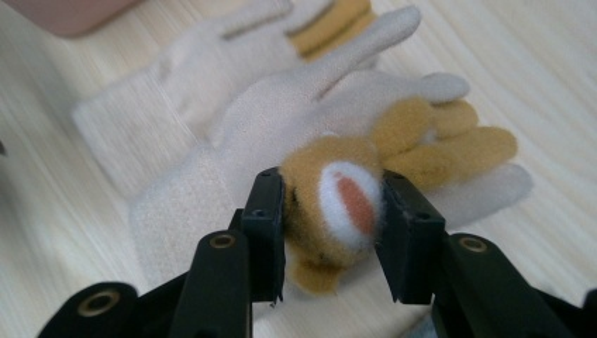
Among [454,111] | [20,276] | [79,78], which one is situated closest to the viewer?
[454,111]

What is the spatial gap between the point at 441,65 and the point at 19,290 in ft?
1.002

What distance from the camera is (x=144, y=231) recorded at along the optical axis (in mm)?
125

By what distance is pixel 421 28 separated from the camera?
0.221 meters

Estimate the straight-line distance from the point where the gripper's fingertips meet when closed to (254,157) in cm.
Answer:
2.8

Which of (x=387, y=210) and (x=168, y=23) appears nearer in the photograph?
(x=387, y=210)

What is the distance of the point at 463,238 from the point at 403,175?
27 millimetres

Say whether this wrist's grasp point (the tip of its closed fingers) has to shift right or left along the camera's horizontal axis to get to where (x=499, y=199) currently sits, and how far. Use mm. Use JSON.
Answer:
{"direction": "right", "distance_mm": 56}

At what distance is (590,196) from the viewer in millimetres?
196

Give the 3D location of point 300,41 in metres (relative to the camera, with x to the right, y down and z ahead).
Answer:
(0.002, -0.083, 0.199)

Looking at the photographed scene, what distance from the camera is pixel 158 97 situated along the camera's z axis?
183mm

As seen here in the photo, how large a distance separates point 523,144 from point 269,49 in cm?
18.0

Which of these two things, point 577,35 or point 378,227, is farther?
point 577,35

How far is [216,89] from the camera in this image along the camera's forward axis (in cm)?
18.7

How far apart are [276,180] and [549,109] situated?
222 mm

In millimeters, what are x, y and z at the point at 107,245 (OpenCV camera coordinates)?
(-117, 47, 187)

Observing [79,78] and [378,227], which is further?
[79,78]

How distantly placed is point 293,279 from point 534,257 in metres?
0.183

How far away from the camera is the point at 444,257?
0.067 m

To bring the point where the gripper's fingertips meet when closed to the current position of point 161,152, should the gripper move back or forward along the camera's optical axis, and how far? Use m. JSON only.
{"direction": "forward", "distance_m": 0.068}

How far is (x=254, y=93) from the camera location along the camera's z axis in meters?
0.127

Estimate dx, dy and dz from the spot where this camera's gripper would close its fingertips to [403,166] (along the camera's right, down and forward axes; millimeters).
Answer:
(23, -7, -19)

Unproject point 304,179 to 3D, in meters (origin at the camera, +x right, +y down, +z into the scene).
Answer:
(0.002, 0.003, 0.081)

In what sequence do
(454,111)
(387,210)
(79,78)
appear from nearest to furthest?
(387,210) < (454,111) < (79,78)

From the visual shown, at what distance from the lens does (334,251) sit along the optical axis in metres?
0.076

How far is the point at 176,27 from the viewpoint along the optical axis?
0.219 metres

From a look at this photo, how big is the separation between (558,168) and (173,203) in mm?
235
